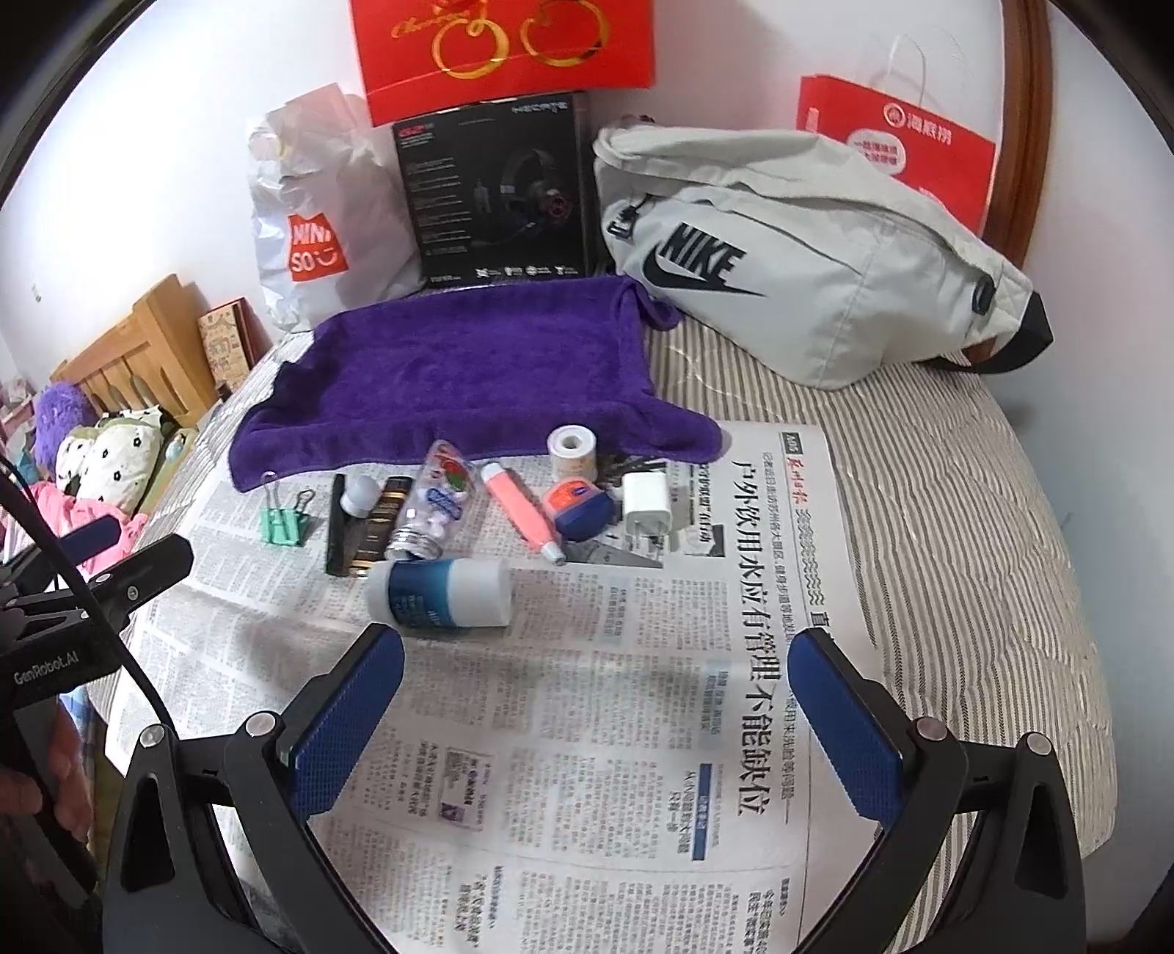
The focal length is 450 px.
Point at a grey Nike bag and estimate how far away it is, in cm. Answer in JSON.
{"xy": [837, 273], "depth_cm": 26.1}
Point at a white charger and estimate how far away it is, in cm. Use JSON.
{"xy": [646, 492], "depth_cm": 25.5}
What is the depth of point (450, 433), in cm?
29.3
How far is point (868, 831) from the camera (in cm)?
14.3
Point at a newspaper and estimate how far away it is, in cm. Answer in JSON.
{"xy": [609, 770], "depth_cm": 17.9}
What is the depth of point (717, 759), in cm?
18.0
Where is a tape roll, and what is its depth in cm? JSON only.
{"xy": [572, 445], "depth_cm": 28.6}
